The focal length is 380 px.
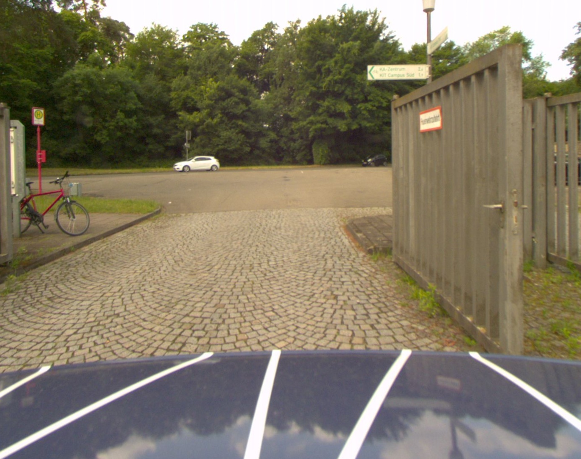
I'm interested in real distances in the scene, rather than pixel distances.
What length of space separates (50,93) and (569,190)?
44.4 meters

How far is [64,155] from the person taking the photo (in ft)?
126

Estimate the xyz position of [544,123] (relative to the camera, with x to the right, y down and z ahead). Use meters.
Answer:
(3.18, -1.33, 4.78)

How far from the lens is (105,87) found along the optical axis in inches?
1413

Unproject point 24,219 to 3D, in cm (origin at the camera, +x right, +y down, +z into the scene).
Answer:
(-506, -18, 722)

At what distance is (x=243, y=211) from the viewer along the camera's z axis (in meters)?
11.6

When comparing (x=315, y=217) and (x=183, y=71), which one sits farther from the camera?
(x=183, y=71)

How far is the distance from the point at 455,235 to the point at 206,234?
6348 mm

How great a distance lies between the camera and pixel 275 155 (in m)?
50.7

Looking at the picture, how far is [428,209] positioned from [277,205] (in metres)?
9.02

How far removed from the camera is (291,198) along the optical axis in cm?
1454

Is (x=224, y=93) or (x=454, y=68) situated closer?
(x=224, y=93)

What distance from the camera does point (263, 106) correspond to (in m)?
44.3

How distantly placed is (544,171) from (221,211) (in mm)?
8846

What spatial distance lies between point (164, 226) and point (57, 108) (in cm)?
3682

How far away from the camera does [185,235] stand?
28.9ft

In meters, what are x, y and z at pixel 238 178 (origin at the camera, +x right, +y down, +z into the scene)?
(-3.39, -3.31, 24.71)

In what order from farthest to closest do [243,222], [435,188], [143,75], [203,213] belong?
1. [143,75]
2. [203,213]
3. [243,222]
4. [435,188]

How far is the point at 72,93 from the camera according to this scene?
1405 inches

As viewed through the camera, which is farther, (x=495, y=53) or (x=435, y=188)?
(x=495, y=53)

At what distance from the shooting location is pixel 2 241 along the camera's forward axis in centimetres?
522

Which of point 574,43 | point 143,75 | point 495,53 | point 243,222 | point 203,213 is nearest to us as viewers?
point 243,222

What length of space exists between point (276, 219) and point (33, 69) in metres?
41.8
